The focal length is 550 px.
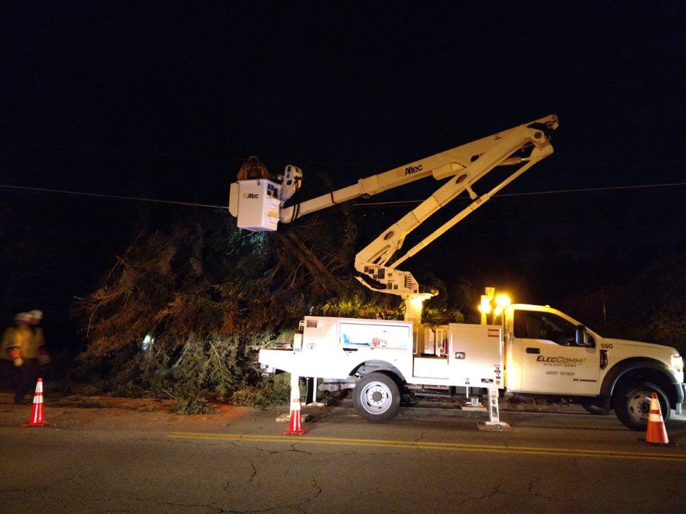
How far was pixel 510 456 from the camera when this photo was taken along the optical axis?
7.48m

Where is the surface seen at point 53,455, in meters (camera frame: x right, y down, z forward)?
(-3.69, 2.53, 7.05)

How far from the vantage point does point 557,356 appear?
32.7ft

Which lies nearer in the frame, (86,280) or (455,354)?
(455,354)

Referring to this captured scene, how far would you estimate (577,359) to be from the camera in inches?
390

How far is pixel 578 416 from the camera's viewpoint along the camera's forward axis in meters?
11.4

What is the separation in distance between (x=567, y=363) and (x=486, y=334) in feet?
5.07

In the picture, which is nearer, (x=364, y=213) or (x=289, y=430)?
(x=289, y=430)

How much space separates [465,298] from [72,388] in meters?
11.1

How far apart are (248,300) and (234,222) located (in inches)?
85.1

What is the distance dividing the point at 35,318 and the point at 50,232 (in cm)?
803

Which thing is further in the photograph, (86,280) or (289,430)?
(86,280)

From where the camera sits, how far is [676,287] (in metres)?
15.9

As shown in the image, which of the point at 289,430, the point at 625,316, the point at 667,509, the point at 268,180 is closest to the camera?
the point at 667,509

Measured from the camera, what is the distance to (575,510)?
17.6 feet

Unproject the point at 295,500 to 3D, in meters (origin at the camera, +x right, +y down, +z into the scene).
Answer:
(-0.48, 2.42, 5.50)

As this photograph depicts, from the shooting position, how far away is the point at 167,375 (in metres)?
13.3

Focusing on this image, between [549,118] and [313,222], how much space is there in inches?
246

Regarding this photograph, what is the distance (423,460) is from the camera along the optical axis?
7133 mm

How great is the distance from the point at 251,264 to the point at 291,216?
116 inches

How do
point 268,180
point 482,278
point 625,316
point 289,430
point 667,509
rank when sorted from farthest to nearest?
1. point 482,278
2. point 625,316
3. point 268,180
4. point 289,430
5. point 667,509

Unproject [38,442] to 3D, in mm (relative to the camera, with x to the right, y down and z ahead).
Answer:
(-4279, 2603, 7781)

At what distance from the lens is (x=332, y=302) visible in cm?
1417
